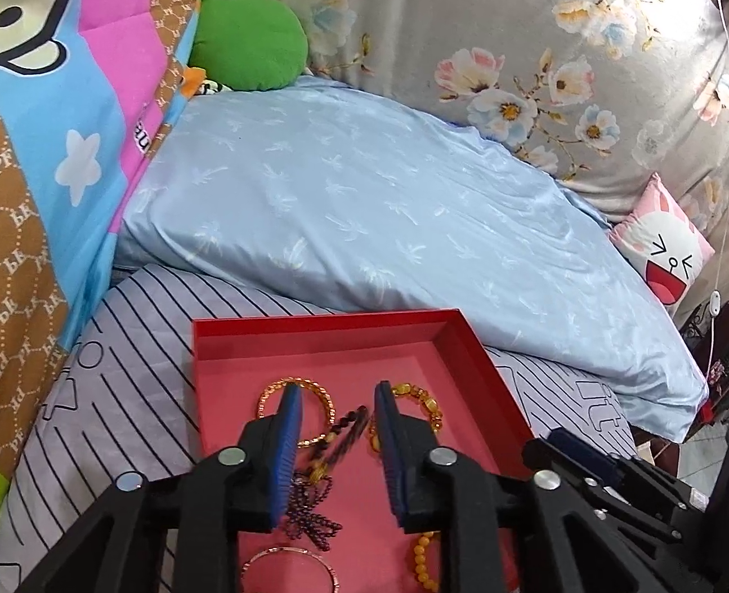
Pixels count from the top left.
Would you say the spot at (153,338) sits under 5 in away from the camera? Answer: No
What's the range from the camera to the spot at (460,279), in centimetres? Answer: 39.5 cm
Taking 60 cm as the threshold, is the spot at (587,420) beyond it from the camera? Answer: No
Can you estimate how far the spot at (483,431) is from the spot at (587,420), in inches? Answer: 7.4 in
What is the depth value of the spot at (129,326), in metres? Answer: 0.240 m
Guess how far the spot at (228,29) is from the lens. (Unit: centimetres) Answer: 55.8 cm
